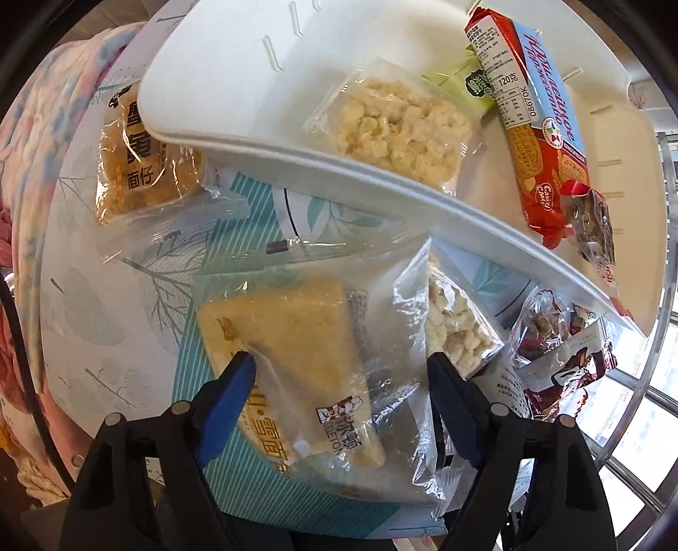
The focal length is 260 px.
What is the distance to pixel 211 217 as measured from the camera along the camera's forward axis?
0.123 m

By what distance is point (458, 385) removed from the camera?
0.080m

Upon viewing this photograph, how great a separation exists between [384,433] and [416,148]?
133 mm

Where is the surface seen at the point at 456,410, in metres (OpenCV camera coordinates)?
(0.041, 0.042, 0.076)

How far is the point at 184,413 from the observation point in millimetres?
66

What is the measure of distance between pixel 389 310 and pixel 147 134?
0.146 m

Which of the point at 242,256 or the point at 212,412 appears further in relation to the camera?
the point at 242,256

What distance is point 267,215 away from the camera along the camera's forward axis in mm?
138

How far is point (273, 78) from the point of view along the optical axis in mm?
119

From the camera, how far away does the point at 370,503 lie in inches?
7.21

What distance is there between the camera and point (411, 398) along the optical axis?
0.102m

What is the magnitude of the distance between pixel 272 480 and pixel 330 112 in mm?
260

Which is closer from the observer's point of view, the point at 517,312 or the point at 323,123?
the point at 323,123

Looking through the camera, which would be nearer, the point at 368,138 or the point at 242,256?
the point at 368,138

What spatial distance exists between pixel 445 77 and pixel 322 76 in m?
0.077

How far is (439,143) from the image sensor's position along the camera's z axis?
10.7 centimetres

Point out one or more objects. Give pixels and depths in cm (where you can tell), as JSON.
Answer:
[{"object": "white tray", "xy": [296, 143]}, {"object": "clear-wrapped yellow cake packet", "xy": [296, 347]}, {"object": "yellow crisp-cake packet", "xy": [140, 169], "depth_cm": 9.4}, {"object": "rice-puff packet", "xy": [398, 123], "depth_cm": 10.4}, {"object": "red biscuit pack", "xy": [538, 126]}]

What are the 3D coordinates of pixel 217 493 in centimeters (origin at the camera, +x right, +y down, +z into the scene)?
(-11.6, 19.9, 17.3)
